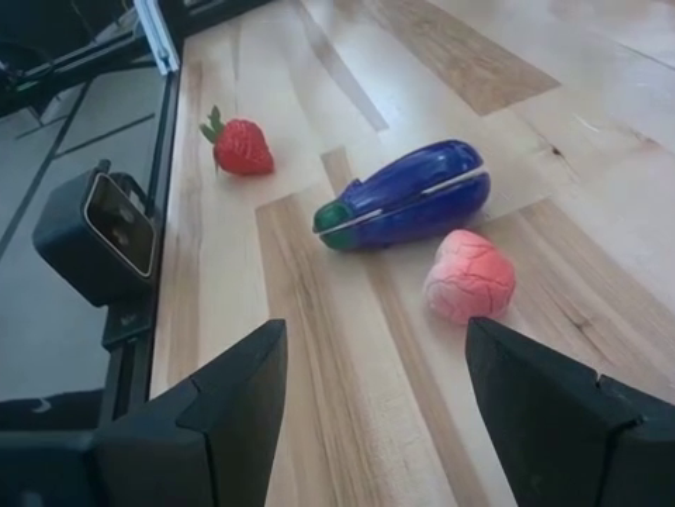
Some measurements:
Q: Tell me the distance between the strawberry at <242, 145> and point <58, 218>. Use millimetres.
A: About 105 mm.
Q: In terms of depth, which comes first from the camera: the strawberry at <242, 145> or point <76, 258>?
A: Point <76, 258>.
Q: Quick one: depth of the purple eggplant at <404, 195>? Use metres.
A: About 0.178 m.
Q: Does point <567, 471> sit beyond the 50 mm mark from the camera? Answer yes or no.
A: Yes.
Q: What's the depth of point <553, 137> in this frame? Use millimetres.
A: About 213 mm.
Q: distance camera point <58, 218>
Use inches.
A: About 7.4 in.
